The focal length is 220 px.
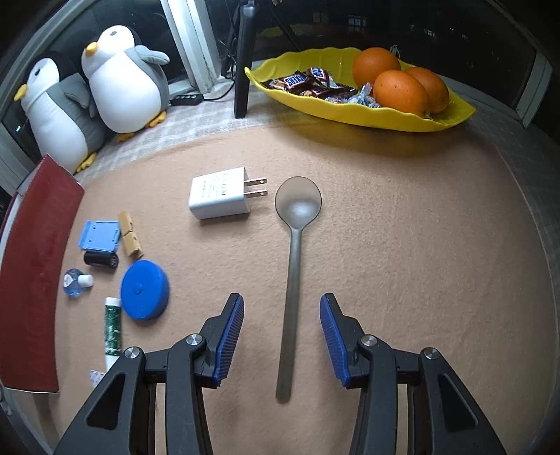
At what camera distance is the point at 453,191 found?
166 millimetres

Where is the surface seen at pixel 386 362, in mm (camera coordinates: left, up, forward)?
(-38, -43, 63)

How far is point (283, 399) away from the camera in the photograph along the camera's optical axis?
0.381ft

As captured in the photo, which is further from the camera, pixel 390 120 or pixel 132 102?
pixel 132 102

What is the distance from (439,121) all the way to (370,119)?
135mm

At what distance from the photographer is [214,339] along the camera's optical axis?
0.079 m

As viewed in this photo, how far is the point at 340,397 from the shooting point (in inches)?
4.44

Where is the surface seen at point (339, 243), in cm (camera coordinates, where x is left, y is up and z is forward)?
(-4.3, 0.0, 15.7)

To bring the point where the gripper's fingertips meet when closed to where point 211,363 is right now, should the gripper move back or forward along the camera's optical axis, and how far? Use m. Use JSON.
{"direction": "back", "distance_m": 0.061}

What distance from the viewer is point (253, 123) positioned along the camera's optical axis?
0.229 metres

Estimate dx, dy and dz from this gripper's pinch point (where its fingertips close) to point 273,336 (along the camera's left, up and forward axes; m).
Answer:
(0.006, -0.026, 0.006)

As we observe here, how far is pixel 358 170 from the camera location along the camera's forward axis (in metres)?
0.184

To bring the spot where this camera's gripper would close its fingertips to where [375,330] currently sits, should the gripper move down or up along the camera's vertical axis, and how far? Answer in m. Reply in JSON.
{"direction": "down", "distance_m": 0.023}

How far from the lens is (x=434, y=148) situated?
0.631ft

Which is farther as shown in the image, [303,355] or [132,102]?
[132,102]

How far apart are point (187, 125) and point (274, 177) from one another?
0.577ft

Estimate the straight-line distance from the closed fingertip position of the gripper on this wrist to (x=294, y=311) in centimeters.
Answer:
1.6

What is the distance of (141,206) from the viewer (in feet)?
0.640

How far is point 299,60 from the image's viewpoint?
0.763 feet

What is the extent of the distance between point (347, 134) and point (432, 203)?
0.375ft

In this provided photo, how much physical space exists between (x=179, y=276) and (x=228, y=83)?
32.5 cm

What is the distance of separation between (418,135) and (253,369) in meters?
0.295

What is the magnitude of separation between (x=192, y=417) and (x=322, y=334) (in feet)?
0.347

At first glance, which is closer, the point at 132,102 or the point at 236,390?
the point at 236,390

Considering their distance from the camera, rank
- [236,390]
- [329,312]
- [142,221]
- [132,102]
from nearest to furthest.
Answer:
1. [329,312]
2. [236,390]
3. [142,221]
4. [132,102]

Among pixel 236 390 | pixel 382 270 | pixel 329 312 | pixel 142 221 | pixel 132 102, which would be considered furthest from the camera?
pixel 132 102

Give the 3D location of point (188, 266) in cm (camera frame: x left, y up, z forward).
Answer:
(7.5, -1.9, 16.2)
